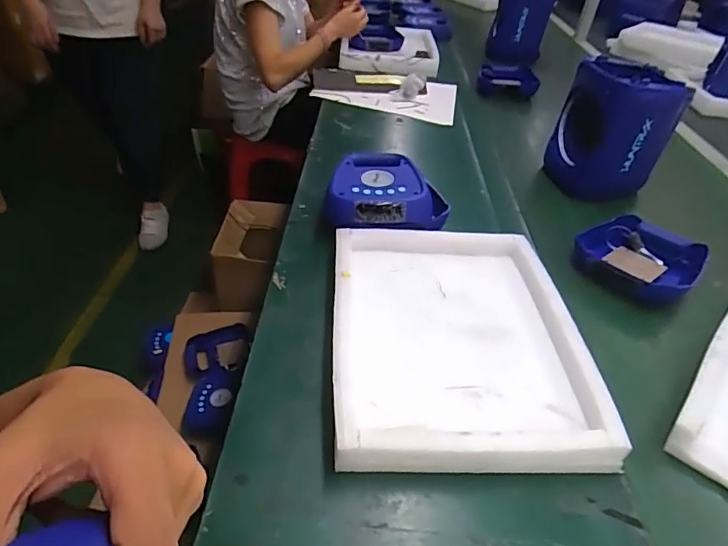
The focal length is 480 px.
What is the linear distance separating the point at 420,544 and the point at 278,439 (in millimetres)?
163

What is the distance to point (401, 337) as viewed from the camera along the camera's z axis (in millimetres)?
580

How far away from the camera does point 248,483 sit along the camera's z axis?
0.45m

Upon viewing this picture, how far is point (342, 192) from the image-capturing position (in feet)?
2.40

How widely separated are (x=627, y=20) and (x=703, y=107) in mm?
820

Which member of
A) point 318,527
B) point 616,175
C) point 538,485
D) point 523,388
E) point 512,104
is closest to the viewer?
point 318,527

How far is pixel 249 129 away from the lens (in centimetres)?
157.4

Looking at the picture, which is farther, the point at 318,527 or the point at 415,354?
the point at 415,354

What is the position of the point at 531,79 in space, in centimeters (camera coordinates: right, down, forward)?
(46.7, -53.8, 134.9)

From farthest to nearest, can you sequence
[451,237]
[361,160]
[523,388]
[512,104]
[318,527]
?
[512,104] → [361,160] → [451,237] → [523,388] → [318,527]

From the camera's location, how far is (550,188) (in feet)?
3.27

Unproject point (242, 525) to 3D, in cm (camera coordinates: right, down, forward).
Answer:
(-10.5, 21.9, 42.1)

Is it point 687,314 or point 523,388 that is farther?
point 687,314

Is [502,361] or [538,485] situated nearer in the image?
[538,485]

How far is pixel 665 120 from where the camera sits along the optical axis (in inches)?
34.11

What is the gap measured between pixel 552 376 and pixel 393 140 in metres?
0.71

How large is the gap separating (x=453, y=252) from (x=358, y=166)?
0.708 ft

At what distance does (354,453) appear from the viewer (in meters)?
0.45

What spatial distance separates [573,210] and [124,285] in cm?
165.2

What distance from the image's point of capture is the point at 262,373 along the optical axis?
1.774 ft

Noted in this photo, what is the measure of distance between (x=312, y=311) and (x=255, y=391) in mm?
133

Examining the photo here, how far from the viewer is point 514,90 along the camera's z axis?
139.2cm

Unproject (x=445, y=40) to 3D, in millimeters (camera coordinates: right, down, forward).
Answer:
(304, -870, 1812)
